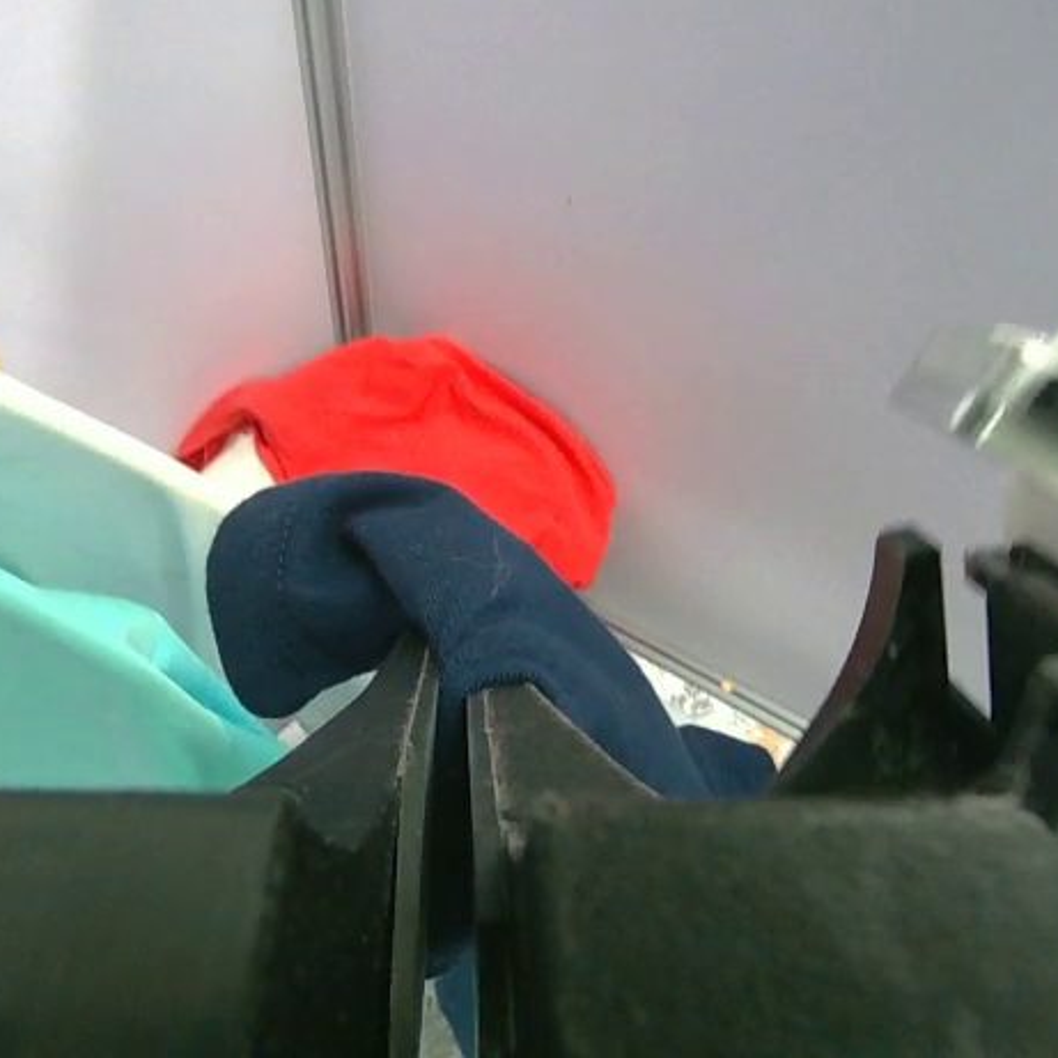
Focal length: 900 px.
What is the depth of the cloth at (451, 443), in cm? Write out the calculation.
Physical size ≈ 35.8 cm
Edges: (250, 381), (613, 494)
Size in pixels = √((613 − 250)² + (494 − 381)²) = 380 px
Depth = focal length × physical size / size in pixels = 900 × 35.8 / 380 = 84.8 cm
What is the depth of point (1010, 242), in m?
0.53
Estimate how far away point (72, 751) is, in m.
0.32
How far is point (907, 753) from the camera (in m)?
0.25
